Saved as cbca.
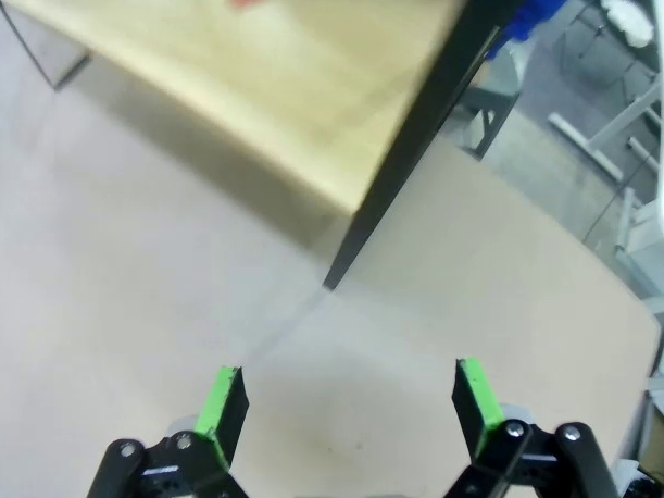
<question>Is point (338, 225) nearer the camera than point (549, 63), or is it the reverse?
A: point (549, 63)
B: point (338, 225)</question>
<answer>B</answer>
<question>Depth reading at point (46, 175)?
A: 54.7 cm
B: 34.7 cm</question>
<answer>B</answer>
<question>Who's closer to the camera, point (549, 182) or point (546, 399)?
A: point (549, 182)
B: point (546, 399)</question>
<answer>B</answer>
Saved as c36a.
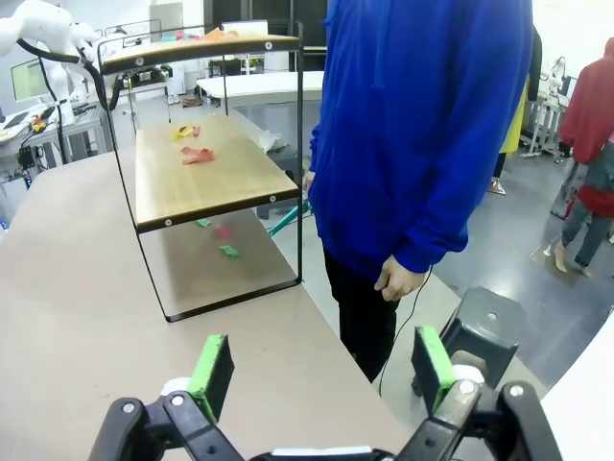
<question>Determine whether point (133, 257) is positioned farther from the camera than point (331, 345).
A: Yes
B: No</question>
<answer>A</answer>
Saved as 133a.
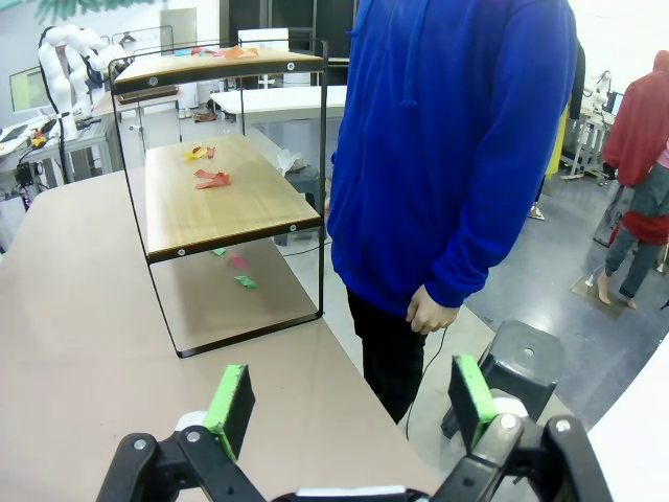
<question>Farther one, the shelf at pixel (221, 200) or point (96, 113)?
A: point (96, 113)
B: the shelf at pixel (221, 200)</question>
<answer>A</answer>
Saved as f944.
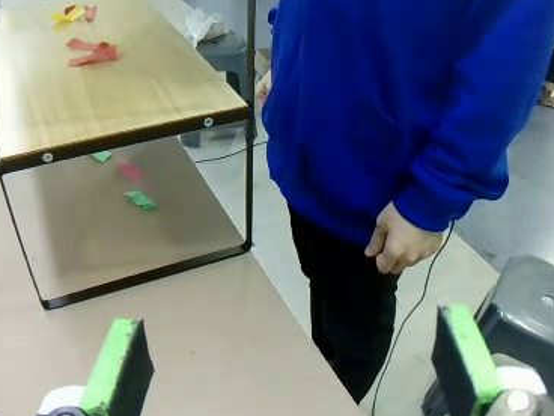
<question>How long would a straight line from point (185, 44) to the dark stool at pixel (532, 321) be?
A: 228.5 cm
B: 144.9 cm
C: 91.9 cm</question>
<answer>C</answer>
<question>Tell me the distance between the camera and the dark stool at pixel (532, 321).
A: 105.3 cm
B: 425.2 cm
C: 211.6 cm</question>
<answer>A</answer>
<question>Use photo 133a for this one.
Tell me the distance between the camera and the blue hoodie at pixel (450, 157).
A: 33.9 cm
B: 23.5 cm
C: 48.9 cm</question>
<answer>C</answer>
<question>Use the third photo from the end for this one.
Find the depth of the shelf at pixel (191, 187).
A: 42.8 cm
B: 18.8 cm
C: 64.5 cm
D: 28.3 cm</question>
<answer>A</answer>
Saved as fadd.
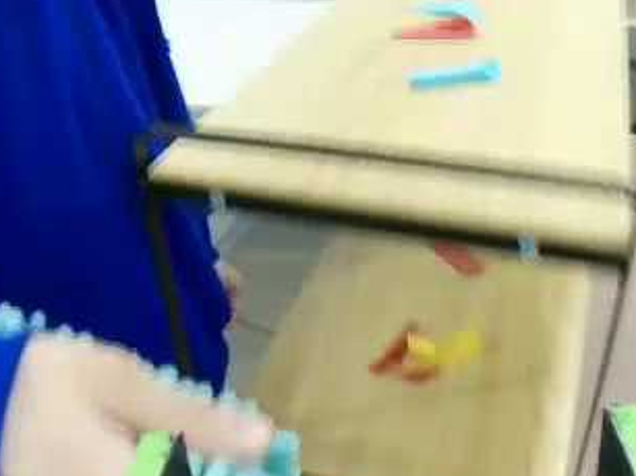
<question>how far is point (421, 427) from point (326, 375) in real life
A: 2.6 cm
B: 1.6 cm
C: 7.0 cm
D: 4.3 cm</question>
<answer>C</answer>
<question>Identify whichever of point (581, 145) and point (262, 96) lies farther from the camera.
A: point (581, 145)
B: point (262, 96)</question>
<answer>B</answer>
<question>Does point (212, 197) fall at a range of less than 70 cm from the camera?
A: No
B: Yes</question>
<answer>B</answer>
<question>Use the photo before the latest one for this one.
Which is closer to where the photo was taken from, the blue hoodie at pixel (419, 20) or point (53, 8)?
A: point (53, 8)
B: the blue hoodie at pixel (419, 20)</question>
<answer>B</answer>
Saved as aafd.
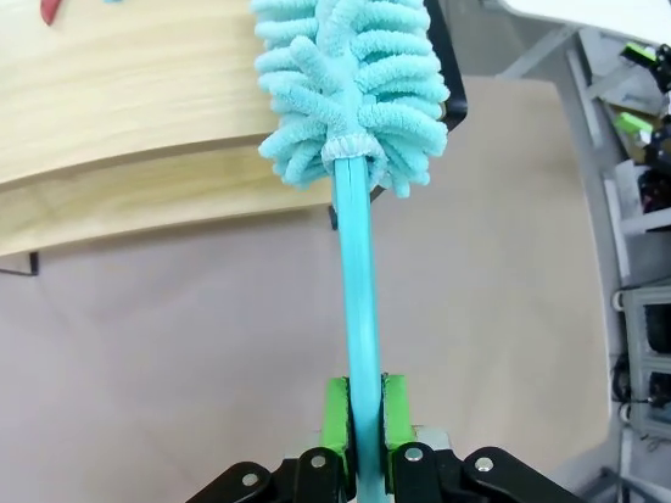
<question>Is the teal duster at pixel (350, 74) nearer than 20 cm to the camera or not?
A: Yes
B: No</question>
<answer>A</answer>
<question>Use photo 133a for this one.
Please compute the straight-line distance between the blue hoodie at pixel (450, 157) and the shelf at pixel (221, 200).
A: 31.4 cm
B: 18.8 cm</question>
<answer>A</answer>
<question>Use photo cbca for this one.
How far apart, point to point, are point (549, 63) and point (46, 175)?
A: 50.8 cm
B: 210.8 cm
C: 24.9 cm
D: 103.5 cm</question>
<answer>B</answer>
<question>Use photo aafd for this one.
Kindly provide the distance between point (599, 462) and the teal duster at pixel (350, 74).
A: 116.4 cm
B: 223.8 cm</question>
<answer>B</answer>
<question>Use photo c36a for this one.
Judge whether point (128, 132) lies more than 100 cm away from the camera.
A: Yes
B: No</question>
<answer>A</answer>
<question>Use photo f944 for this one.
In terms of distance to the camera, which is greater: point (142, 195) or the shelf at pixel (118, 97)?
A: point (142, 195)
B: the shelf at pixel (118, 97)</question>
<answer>A</answer>
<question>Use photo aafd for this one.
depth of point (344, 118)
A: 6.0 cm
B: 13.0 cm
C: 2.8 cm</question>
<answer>B</answer>
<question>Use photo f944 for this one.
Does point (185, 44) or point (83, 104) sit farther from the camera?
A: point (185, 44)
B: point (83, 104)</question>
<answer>A</answer>
